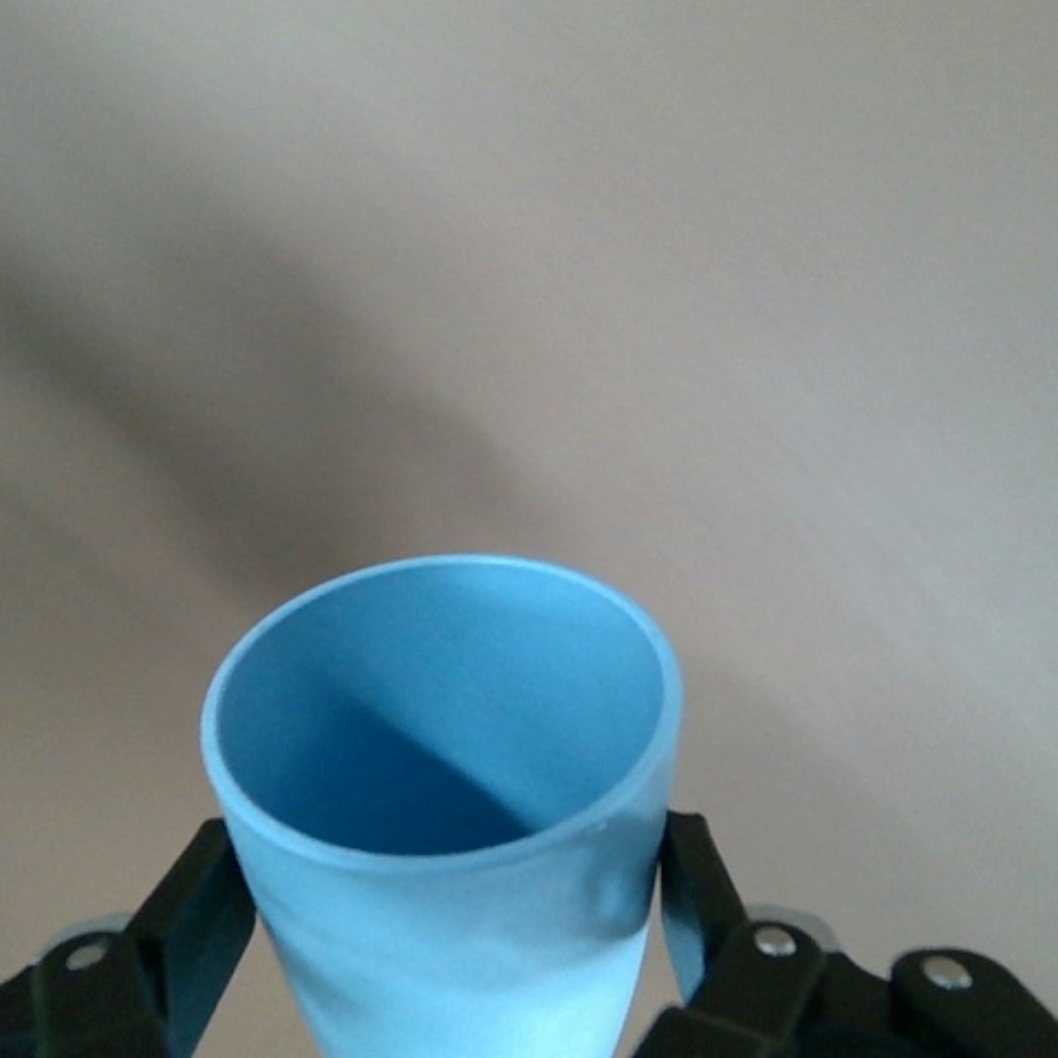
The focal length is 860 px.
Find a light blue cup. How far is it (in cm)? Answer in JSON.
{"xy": [441, 739], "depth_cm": 18.1}
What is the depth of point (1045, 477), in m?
0.310
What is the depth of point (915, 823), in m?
0.342
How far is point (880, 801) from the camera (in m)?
0.341
